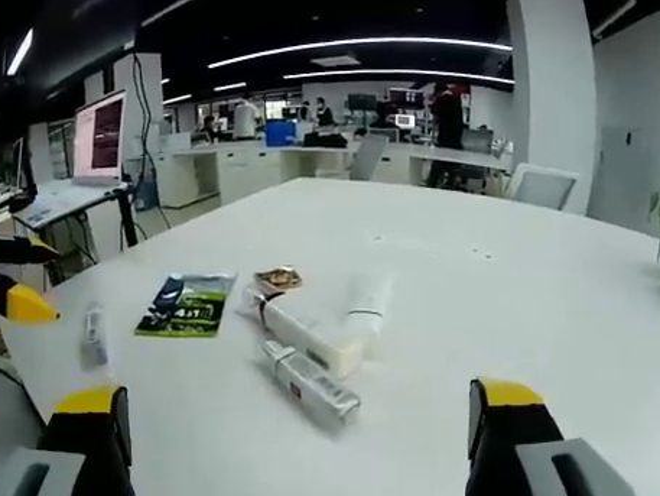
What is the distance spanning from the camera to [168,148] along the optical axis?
3.33 m

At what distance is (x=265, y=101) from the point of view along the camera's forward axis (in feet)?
17.33

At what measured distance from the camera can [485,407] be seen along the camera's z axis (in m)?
0.08

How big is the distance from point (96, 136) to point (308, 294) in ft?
2.35

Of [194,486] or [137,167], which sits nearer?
[194,486]

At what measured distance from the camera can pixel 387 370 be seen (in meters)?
0.29

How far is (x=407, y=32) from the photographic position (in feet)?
12.83

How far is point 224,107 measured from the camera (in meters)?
4.98

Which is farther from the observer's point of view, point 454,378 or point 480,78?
point 480,78

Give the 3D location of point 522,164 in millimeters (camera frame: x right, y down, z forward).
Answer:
(723, -310, 947)

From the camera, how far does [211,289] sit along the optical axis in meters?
0.42

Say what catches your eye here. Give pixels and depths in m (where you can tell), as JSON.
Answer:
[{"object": "red-banded tube", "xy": [301, 331], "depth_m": 0.295}, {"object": "clear bottle", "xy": [94, 337]}, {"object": "white tube", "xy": [366, 300], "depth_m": 0.367}, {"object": "small bottle", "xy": [309, 383], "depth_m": 0.238}]

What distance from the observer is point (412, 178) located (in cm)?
253.4

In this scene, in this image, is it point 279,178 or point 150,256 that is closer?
point 150,256

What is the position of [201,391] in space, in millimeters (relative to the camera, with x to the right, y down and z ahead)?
(-122, 140, 255)

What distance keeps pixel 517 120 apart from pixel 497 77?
355.1cm

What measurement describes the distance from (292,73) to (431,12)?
3.04m

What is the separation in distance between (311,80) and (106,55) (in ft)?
18.92
